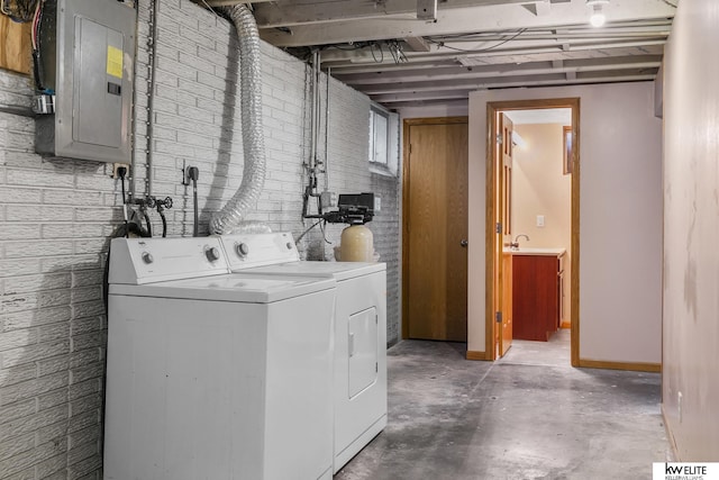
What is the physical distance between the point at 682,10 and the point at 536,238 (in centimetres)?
444

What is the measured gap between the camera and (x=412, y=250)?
21.1ft

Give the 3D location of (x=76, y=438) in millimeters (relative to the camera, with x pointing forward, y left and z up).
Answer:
(2486, 1118, -787)

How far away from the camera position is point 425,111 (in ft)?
20.7

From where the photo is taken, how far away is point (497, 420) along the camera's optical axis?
12.4 ft

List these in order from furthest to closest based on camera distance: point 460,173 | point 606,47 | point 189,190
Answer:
point 460,173 > point 606,47 > point 189,190

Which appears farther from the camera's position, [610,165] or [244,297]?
[610,165]

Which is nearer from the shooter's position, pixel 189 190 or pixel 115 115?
pixel 115 115

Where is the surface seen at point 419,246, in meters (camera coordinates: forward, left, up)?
(6.41, -0.61, -0.07)

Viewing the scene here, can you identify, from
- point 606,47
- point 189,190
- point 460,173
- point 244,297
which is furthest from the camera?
point 460,173

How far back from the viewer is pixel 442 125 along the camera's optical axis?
634 cm

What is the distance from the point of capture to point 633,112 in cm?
511

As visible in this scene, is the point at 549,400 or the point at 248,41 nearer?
the point at 248,41

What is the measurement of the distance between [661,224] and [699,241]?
2853 mm

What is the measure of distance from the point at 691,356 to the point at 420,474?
1.31 metres

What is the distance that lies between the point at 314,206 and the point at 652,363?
9.94 ft

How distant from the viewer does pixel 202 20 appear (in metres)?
3.21

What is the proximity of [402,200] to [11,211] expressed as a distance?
4.54 metres

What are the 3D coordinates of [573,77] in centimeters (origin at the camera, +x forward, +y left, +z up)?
(507, -173, 131)

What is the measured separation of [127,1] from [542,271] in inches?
193

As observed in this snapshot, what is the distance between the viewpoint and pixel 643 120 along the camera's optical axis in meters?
5.09

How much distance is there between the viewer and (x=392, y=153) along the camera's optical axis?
6312mm

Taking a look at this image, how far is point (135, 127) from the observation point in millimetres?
2736
